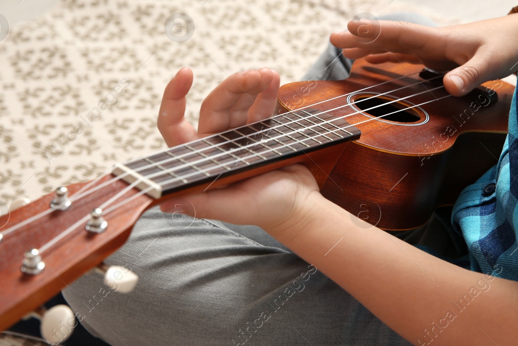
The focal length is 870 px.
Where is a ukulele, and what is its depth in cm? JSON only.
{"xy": [315, 127], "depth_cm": 66.6}
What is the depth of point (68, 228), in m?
0.49
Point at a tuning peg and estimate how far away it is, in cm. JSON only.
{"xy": [118, 278], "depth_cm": 45.7}
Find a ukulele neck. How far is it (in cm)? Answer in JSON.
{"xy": [235, 150], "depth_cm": 58.2}
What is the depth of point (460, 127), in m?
0.75
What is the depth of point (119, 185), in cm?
52.6
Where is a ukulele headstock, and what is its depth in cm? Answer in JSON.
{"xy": [30, 253], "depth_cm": 46.7}
